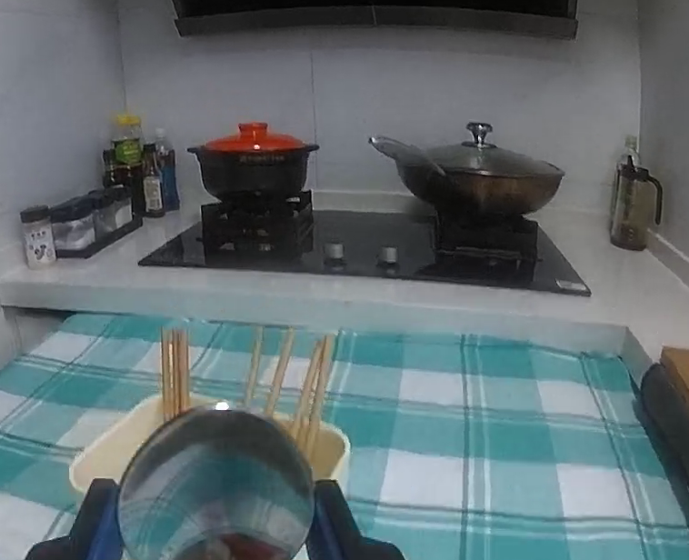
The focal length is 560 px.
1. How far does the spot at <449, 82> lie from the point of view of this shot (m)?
1.192
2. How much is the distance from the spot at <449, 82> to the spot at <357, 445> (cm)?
91.4
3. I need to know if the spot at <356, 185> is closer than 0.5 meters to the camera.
No
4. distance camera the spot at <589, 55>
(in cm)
111.8
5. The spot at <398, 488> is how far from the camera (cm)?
48.7
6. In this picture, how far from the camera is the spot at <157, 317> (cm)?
81.2
